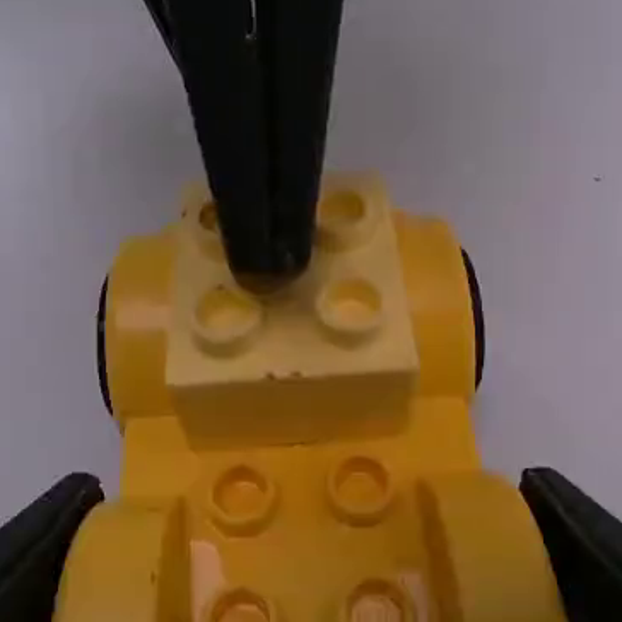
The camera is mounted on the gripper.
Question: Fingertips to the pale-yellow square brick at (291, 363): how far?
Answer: 2.3cm

